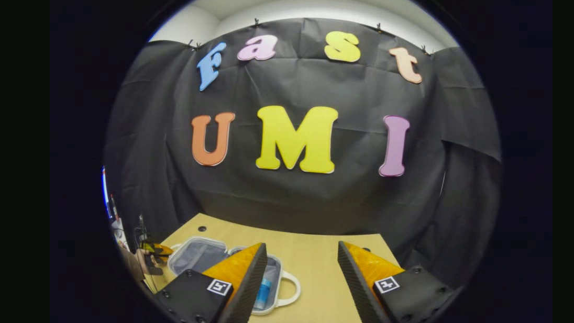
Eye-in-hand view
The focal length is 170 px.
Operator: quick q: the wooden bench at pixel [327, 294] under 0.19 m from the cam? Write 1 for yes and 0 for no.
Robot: 0
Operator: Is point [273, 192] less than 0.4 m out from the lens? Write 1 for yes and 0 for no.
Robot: 0
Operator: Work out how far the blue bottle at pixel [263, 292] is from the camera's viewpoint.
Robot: 0.373 m.
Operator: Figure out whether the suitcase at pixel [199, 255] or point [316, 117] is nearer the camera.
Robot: The suitcase at pixel [199, 255].
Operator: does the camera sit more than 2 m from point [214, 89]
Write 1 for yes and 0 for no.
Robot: 0
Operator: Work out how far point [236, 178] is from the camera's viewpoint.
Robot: 0.845 m.
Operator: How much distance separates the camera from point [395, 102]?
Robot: 0.671 m.
